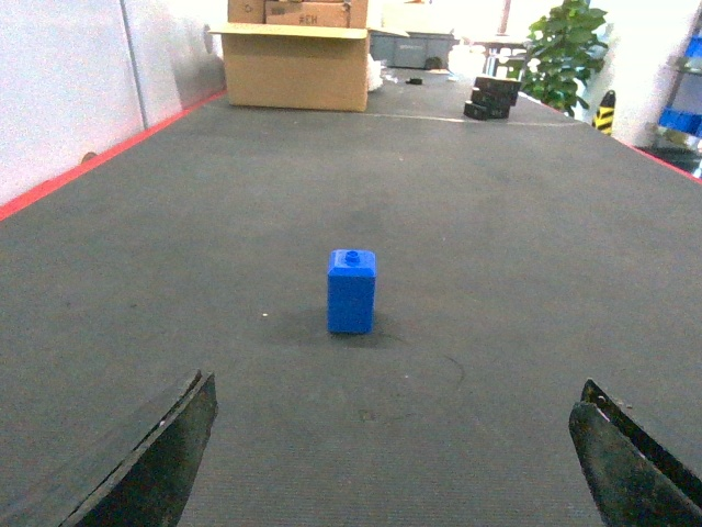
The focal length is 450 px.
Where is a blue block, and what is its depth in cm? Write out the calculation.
Pixel: (352, 266)
Edges: (352, 249), (352, 333)
Span in the image = 333 − 249 = 84 px
Real span ≈ 8.4 cm
Depth = focal length × real span ÷ span in the image = 450 × 8.4 ÷ 84 = 45.0 cm
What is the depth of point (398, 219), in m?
0.715
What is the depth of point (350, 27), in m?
1.392
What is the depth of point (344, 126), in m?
1.300
